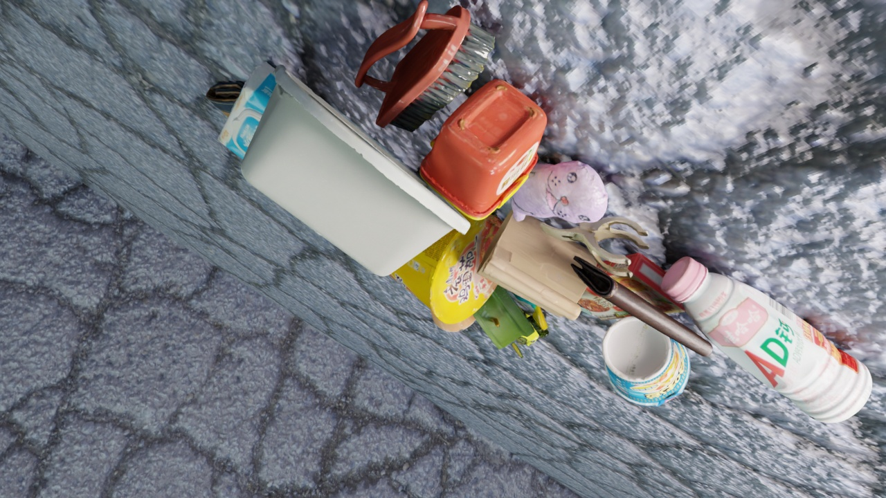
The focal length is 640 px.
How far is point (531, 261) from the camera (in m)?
0.622
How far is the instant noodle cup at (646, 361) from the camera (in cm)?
70.6
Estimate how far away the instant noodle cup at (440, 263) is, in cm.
75.8
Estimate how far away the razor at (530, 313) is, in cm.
90.8
